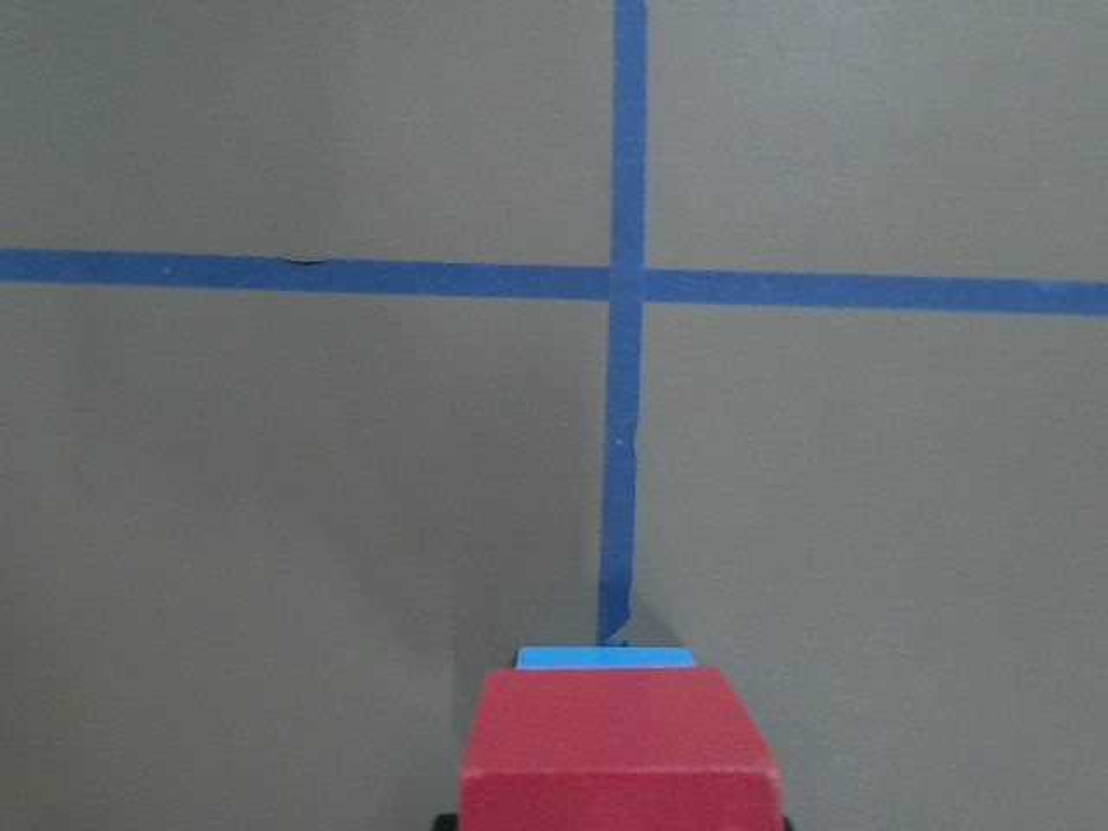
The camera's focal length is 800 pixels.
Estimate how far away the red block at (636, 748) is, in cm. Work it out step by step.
Real size ≈ 5.1 cm
Edge pixels: (466, 748), (769, 748)
Apparent size = 769 - 466 = 303 px
Depth = focal length · real size / apparent size = 800 · 5.1 / 303 = 13.5 cm
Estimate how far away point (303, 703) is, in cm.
24.0
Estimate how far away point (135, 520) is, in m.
0.240
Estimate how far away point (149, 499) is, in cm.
24.0
